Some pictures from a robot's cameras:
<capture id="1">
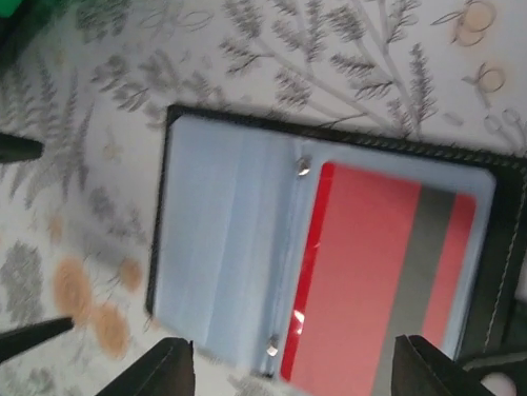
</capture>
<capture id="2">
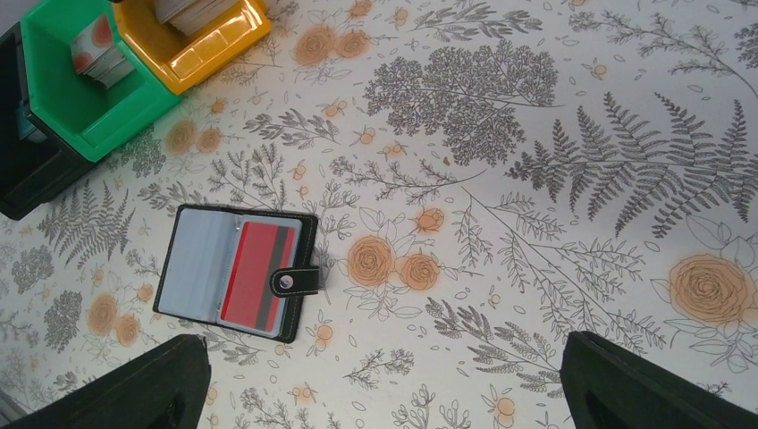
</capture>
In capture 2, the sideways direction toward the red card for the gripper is left.
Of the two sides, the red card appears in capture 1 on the right.
